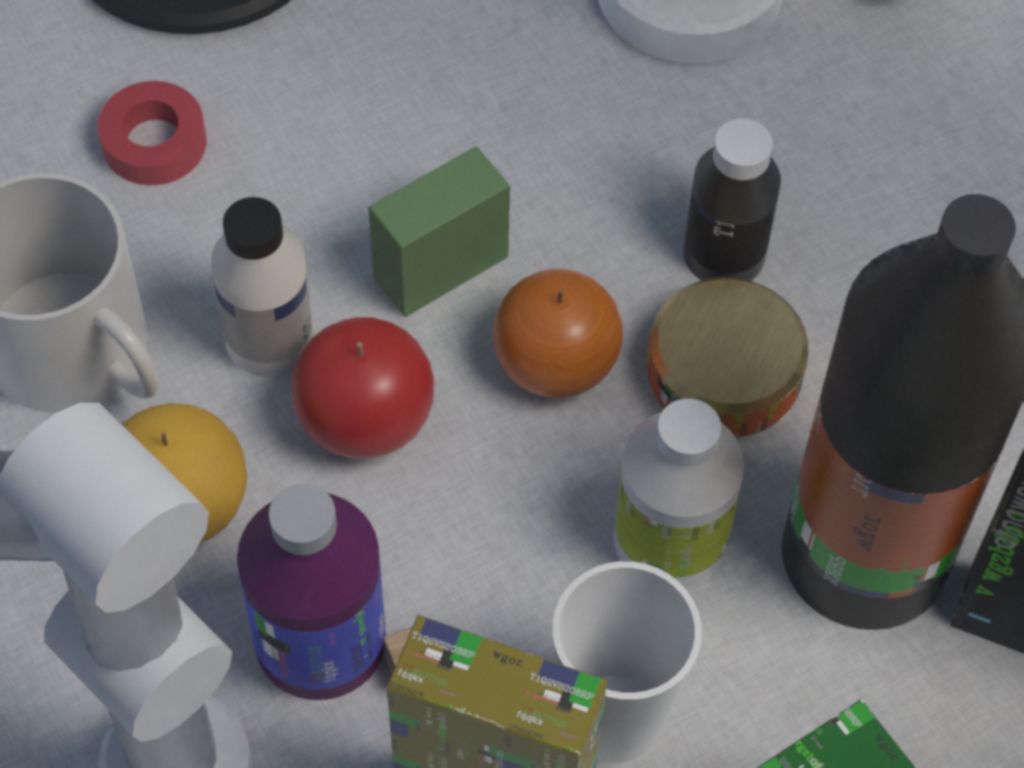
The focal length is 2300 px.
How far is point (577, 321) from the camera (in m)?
1.199
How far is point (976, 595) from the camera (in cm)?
114.5
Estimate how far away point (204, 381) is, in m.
1.250
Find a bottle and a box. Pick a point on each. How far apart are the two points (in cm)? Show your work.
Bottle: at (261, 289), depth ~ 117.8 cm
Box: at (440, 231), depth ~ 122.1 cm
Difference in the image plane ~ 9.6 cm
Depth difference = 122.1 - 117.8 = 4.3 cm
Straight-line distance = sqrt(difference in the image plane**2 + depth difference**2) = sqrt(9.6**2 + 4.3**2) = 10.5 cm
